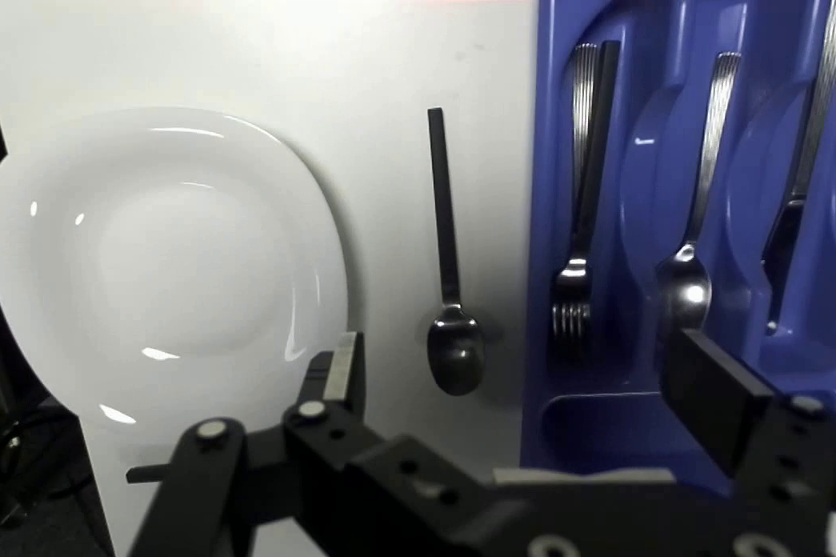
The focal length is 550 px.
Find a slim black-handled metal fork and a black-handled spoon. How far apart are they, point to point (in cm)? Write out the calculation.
Slim black-handled metal fork: pixel (590, 186), depth ≈ 33.4 cm
Black-handled spoon: pixel (446, 241), depth ≈ 35.7 cm
Difference across the image ≈ 9.2 cm
Depth difference = 35.7 - 33.4 = 2.3 cm
Total distance = sqrt(difference across the image^2 + depth difference^2) = sqrt(9.2^2 + 2.3^2) = 9.5 cm
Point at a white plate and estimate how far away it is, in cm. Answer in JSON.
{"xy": [170, 273], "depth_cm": 36.6}
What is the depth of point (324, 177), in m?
0.349
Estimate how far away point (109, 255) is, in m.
0.361
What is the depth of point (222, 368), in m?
0.383
